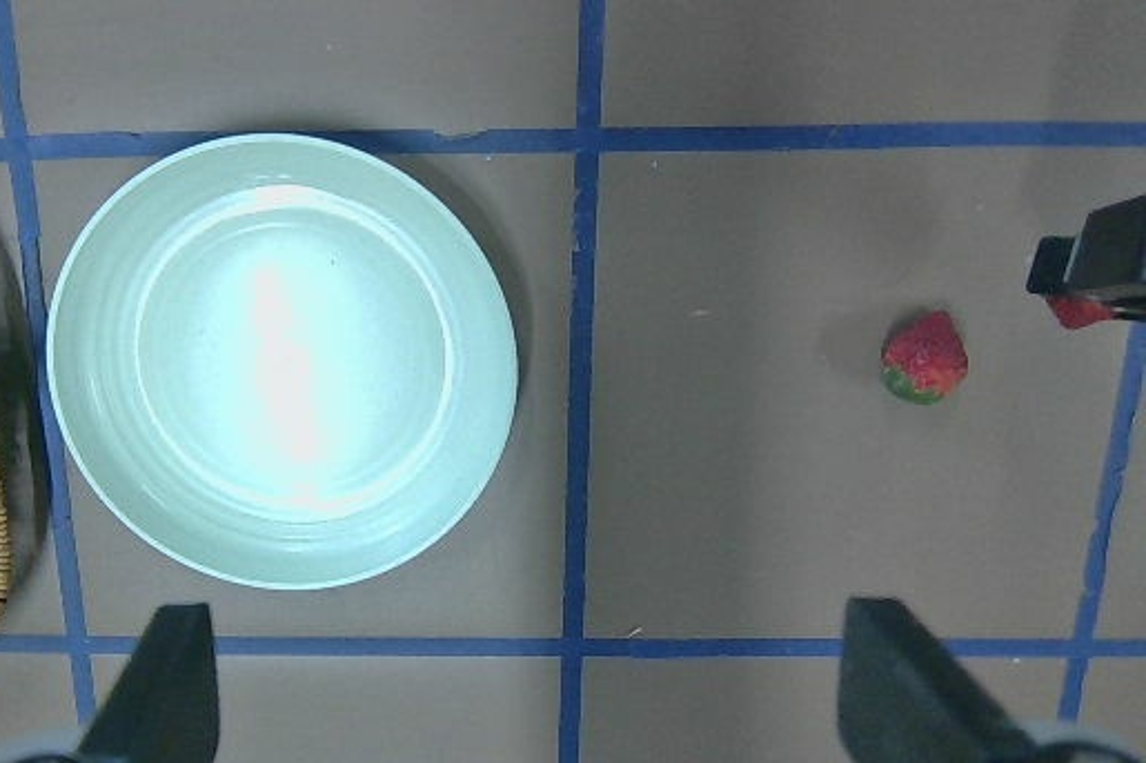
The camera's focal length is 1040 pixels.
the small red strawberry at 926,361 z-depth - 42.3 cm.
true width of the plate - 19.5 cm.
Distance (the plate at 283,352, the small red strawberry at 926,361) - 26.7 cm.
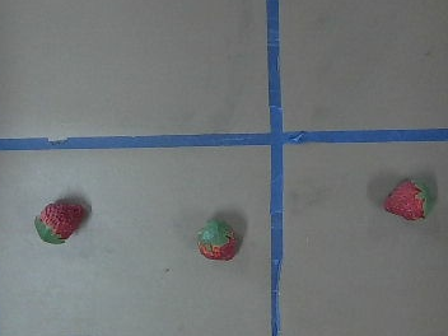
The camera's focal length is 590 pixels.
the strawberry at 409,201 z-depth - 45.6 cm.
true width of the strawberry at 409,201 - 3.2 cm.
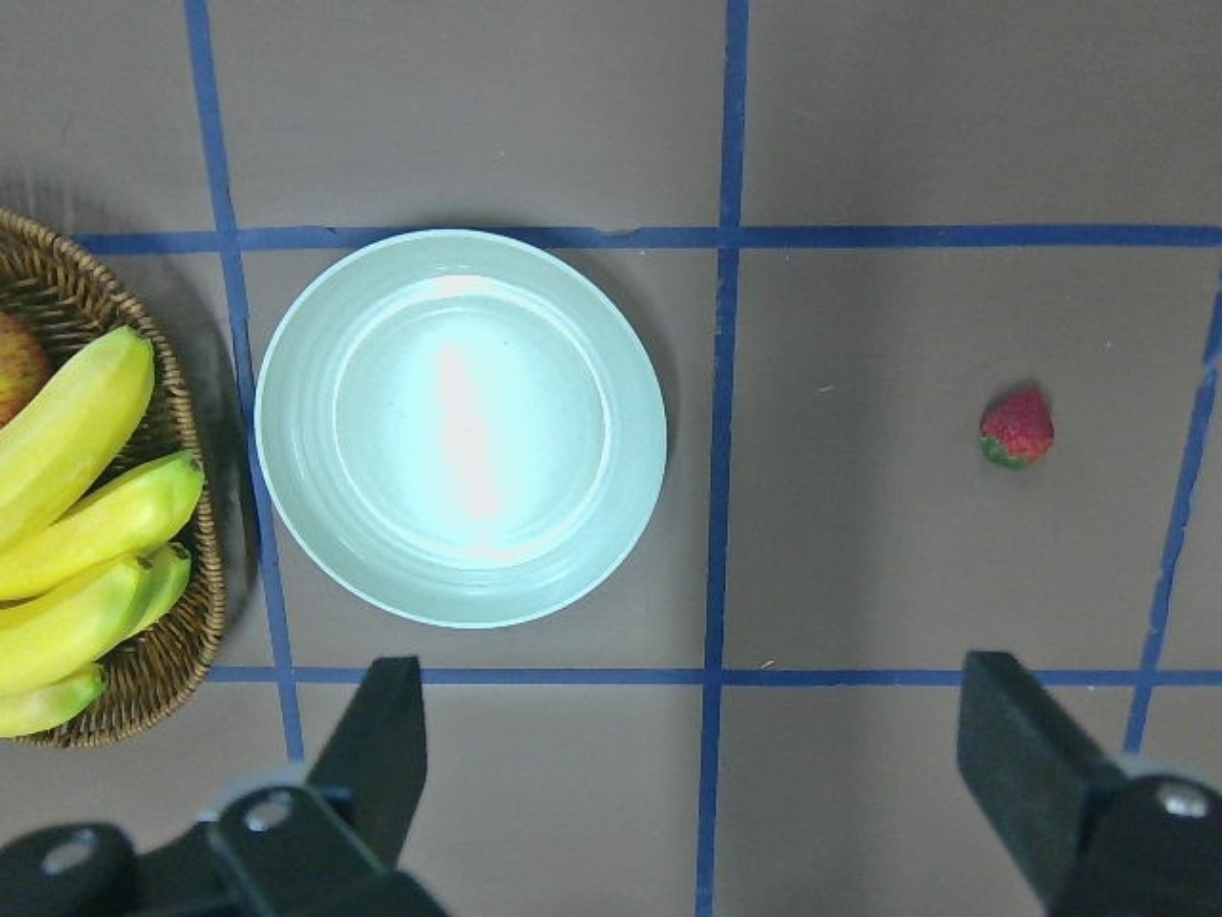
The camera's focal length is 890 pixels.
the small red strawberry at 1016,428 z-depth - 42.0 cm.
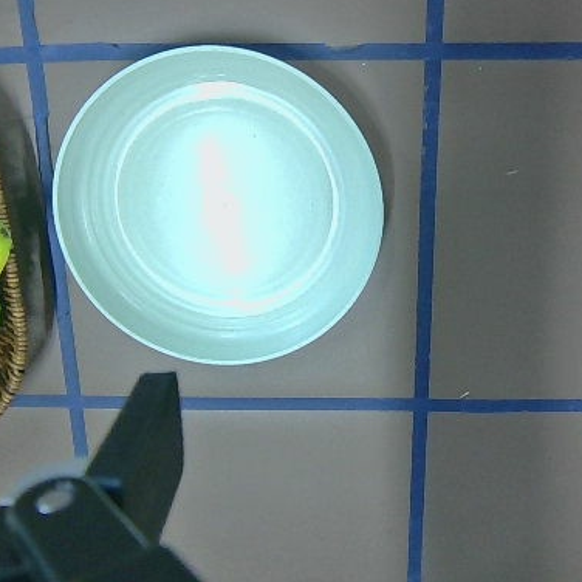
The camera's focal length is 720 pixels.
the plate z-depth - 44.7 cm.
